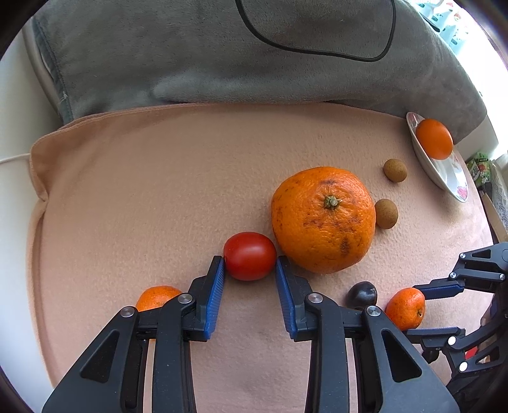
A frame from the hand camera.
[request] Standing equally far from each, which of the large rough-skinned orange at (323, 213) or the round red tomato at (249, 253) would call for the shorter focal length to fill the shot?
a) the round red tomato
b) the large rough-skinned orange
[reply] b)
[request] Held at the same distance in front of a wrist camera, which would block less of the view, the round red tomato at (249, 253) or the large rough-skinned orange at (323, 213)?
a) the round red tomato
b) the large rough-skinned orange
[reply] a)
